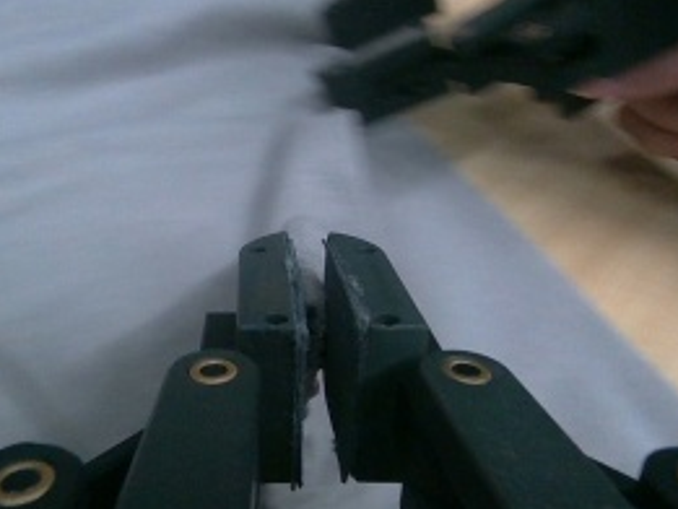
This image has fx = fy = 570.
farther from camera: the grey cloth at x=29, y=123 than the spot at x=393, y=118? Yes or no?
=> no
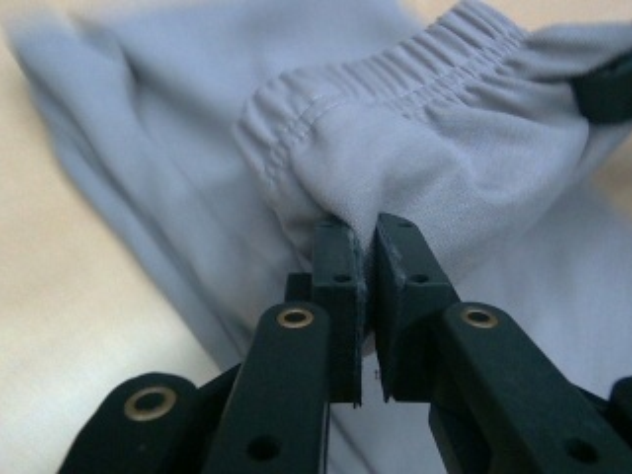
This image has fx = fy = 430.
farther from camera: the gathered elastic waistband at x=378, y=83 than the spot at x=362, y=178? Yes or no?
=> yes
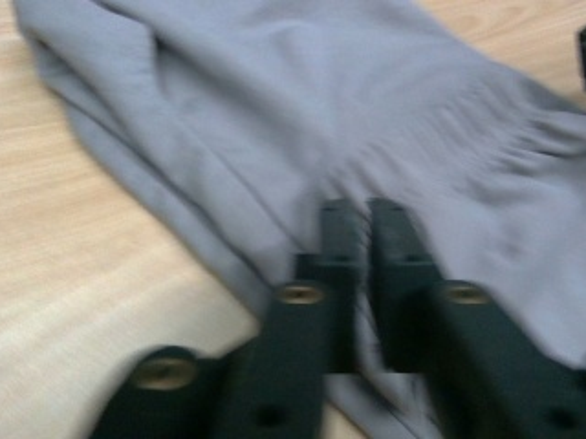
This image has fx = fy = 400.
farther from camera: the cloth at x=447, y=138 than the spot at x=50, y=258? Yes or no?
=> yes
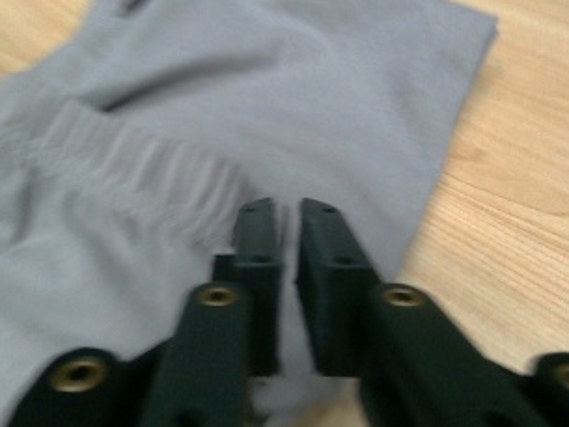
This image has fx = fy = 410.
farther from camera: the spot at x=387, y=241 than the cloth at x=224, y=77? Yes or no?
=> no
